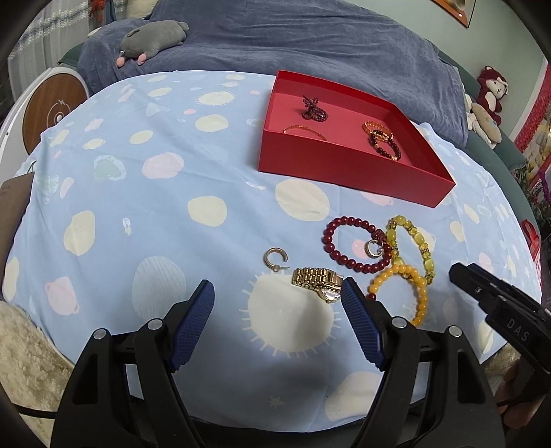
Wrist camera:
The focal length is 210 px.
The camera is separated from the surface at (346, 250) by 17.0 centimeters.
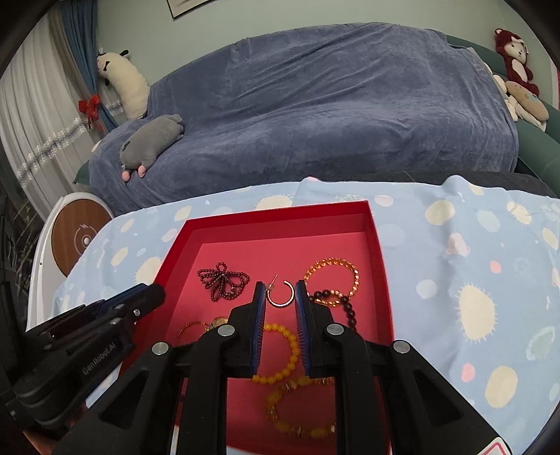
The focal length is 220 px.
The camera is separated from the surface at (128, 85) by 104.9 centimeters.
